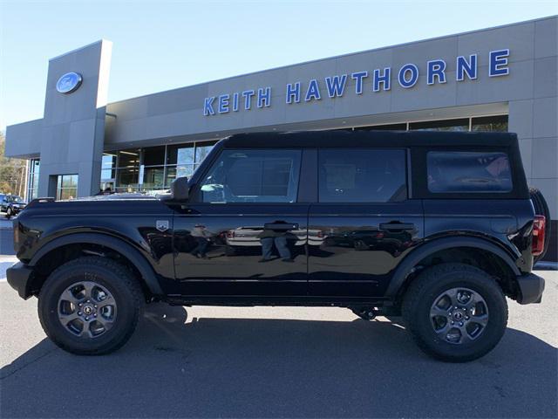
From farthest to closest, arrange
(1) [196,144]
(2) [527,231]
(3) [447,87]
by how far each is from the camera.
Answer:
(1) [196,144] > (3) [447,87] > (2) [527,231]

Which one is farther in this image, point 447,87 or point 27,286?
point 447,87

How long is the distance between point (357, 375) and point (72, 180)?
23667 mm

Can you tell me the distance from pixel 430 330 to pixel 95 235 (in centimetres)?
309

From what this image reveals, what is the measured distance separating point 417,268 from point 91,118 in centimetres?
2099

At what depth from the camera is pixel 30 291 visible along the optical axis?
3965 mm

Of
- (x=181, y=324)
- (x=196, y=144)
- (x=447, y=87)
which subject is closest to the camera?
(x=181, y=324)

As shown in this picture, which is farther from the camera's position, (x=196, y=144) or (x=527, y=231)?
(x=196, y=144)

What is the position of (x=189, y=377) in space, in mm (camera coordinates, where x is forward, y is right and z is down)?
(3455, -728, 1367)

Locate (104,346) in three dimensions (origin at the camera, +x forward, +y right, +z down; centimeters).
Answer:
(380, -157, 123)

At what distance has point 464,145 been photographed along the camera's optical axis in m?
3.95

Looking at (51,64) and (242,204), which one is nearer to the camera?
(242,204)

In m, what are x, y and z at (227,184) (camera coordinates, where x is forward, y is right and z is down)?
(3.97, -0.49, -0.23)

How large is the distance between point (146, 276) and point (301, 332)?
1850mm

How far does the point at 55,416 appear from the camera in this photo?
2.83 meters

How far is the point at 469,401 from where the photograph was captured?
3113 millimetres

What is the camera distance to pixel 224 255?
3.78 m

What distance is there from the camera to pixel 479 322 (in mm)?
3748

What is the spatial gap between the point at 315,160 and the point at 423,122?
1196cm

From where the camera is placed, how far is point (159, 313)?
5203 mm

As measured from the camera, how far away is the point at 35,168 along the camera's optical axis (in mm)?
31562

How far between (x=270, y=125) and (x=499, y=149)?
12685 mm

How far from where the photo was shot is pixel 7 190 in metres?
72.0
